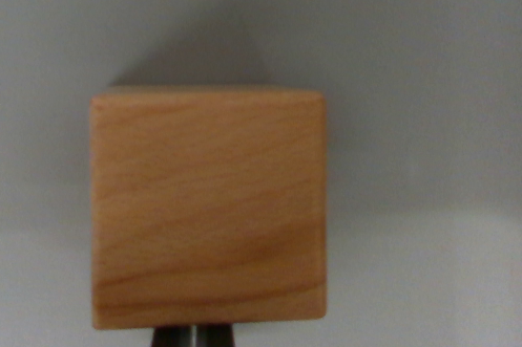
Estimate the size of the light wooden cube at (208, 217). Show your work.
Actual size ~ 4.2 cm
Edge pixels: (208, 88), (209, 322)
Size in the image = sqrt((209 - 208)**2 + (322 - 88)**2) = 234 px
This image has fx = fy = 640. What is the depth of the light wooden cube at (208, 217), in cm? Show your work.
Depth = focal length * actual size / size in the image = 640 * 4.2 / 234 = 11.5 cm
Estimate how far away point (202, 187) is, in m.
0.114
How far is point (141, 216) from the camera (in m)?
0.113
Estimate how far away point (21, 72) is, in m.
0.153
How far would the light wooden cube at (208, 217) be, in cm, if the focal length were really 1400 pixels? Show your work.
Depth = focal length * actual size / size in the image = 1400 * 4.2 / 234 = 25.1 cm
